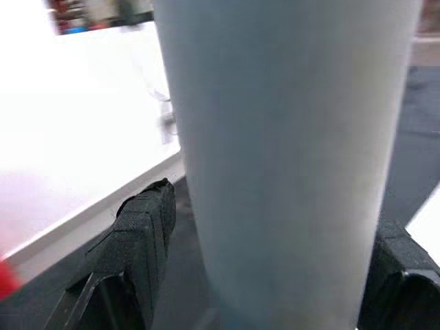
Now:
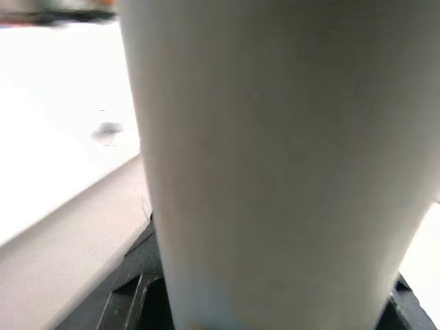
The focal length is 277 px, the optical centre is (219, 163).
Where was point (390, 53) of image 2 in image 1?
out of view
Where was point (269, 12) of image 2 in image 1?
out of view
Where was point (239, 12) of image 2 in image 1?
out of view
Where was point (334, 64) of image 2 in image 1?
out of view
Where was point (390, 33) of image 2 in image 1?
out of view
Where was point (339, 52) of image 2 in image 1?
out of view
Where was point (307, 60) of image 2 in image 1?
out of view
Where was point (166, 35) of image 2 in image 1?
out of view
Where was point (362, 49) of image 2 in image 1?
out of view
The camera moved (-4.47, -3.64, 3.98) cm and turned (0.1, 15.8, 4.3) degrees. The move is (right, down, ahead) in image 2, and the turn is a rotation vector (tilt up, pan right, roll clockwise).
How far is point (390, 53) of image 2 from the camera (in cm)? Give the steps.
Match in image 1: out of view, so can't triangulate
Estimated depth ≈ 3.7 cm
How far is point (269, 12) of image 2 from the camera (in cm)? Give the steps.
Match in image 1: out of view, so can't triangulate
Estimated depth ≈ 3.5 cm
